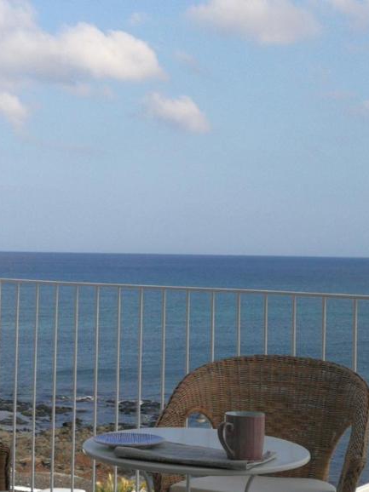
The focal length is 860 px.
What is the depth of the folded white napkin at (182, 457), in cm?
204.9
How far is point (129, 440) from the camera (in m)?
2.197
